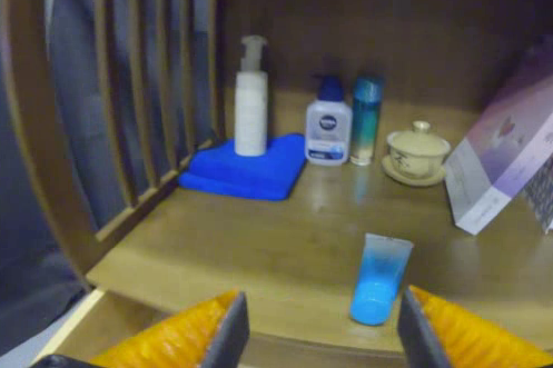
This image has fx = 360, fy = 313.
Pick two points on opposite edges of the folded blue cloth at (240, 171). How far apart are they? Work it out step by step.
Real span ≈ 16.1 cm
Edges: (180, 178), (304, 165)
Apparent span = √((304 − 180)² + (178 − 165)²) = 125 px
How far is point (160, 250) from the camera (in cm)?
30.6
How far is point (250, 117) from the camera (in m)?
0.474
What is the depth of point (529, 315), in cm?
24.7
